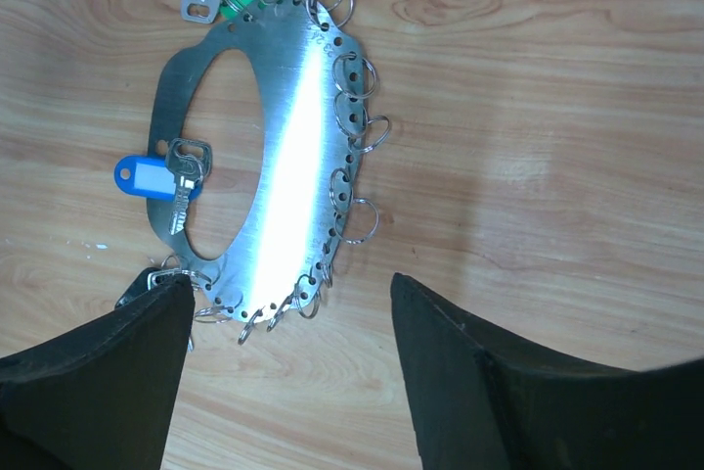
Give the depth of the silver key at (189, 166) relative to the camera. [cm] 23.2 centimeters
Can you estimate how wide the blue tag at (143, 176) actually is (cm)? 2.1 centimeters
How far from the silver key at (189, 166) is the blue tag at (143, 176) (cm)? 2.6 centimeters
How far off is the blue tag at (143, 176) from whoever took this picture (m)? 0.233 meters
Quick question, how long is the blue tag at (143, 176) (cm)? 3.4 centimeters
